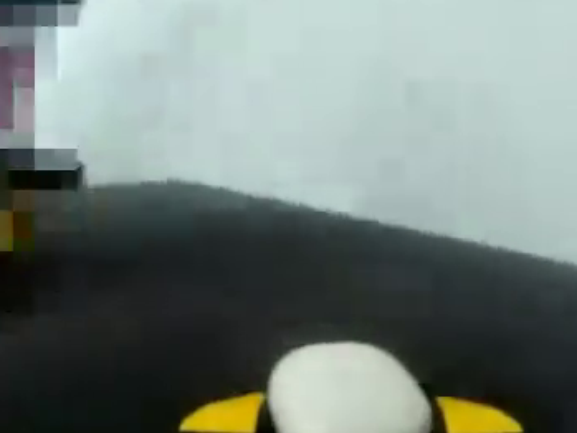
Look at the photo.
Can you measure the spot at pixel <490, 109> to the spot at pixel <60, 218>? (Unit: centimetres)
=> Straight line: 71.7 centimetres.
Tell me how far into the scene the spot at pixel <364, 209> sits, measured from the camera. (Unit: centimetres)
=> I'd say 65.9 centimetres.
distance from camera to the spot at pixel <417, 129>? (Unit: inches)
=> Roughly 22.7 inches.
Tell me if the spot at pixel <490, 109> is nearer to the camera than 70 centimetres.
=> Yes.
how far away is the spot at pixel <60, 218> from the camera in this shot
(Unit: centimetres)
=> Around 47.0 centimetres.
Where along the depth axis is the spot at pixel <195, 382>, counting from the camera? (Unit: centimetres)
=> Its depth is about 17.2 centimetres.
